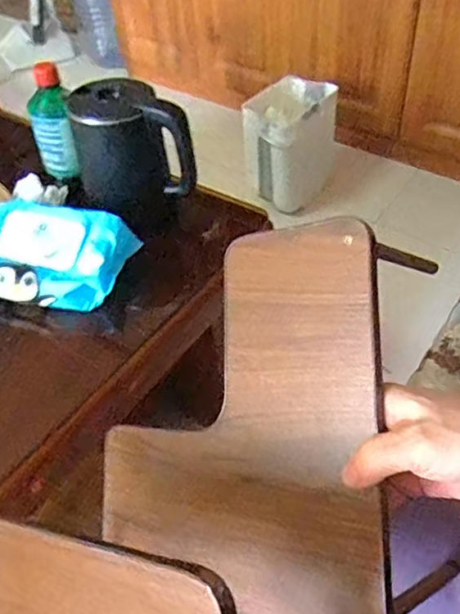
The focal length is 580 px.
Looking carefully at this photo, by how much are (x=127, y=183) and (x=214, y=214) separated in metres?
0.13

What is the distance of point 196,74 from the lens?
203.9 centimetres

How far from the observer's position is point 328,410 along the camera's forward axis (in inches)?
14.99

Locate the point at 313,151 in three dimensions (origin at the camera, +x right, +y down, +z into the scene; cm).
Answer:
(20.8, -38.7, 142.6)

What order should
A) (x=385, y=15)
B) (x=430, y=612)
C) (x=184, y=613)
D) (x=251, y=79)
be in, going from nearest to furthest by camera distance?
(x=184, y=613)
(x=430, y=612)
(x=385, y=15)
(x=251, y=79)

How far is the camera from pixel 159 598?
27.7cm

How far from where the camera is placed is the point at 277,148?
1.41 meters

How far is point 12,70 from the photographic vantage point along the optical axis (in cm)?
240.2

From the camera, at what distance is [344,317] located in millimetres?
375

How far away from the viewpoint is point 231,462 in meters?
0.44

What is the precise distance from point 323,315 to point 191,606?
193mm

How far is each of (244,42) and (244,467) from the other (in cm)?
169.7

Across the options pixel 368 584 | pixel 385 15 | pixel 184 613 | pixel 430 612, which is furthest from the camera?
pixel 385 15

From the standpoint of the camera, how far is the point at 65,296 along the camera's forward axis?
2.316ft

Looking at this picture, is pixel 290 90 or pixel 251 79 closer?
pixel 290 90

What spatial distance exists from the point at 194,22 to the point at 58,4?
79.7 centimetres

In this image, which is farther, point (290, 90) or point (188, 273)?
point (290, 90)

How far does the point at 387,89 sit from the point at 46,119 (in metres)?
1.14

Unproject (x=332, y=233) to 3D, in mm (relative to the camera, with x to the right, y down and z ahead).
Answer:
(69, -49, 384)

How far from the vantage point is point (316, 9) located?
5.485ft

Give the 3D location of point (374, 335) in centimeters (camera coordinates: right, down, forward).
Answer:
(9.0, 1.8, 35.9)

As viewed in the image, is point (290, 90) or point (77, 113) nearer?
point (77, 113)

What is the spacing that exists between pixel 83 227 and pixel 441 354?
48.0 centimetres
